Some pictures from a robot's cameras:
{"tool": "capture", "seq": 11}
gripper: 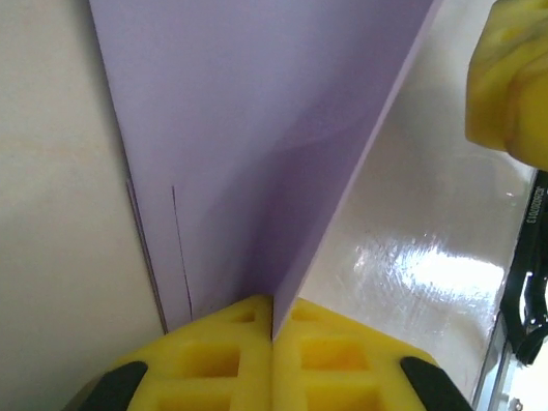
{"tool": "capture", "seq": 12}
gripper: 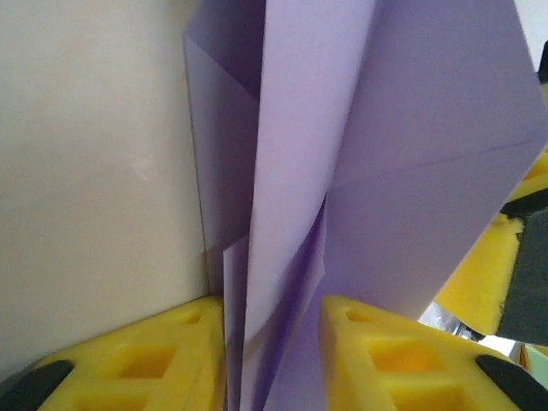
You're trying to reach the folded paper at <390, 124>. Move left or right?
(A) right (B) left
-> (A) right
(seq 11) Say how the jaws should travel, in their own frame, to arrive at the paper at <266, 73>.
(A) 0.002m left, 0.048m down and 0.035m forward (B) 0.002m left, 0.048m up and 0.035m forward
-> (B) 0.002m left, 0.048m up and 0.035m forward
